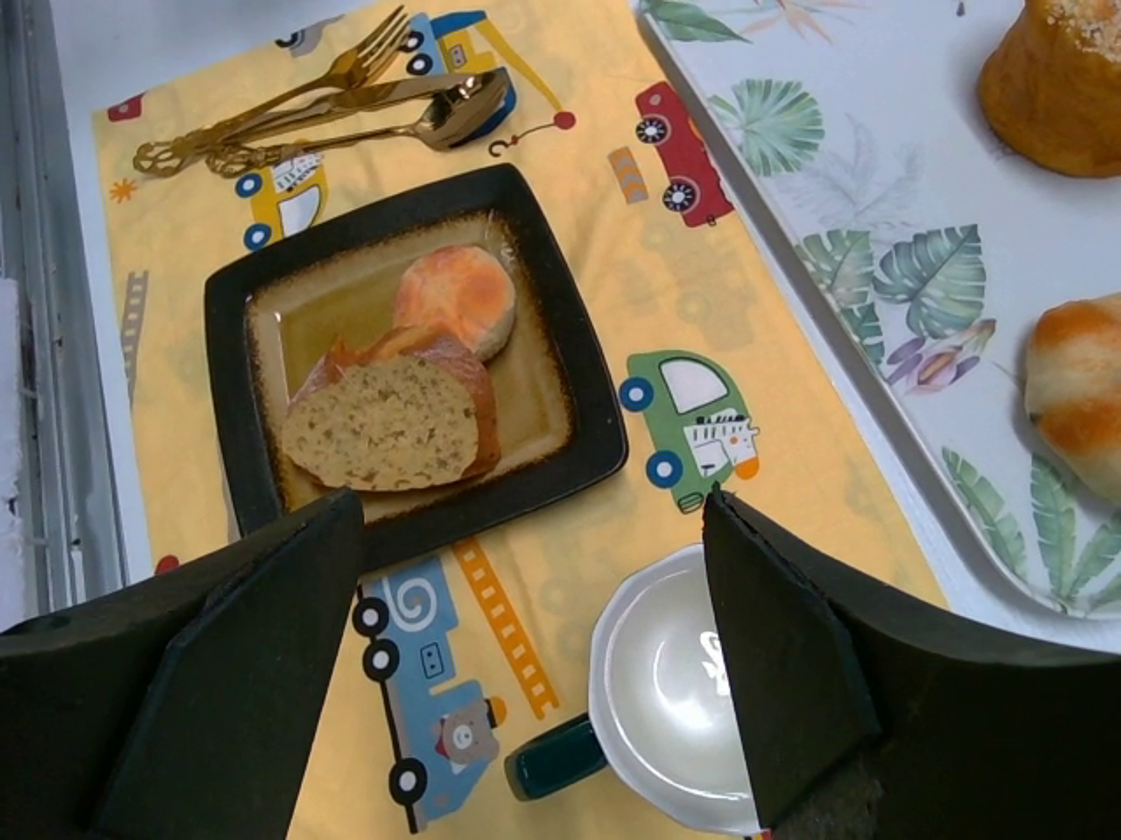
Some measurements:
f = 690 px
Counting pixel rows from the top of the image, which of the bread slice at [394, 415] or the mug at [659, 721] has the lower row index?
the bread slice

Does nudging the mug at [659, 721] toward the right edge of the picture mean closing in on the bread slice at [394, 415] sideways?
no

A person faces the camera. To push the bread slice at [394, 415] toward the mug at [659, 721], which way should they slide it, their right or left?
left

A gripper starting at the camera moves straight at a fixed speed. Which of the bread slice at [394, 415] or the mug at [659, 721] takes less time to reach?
the mug

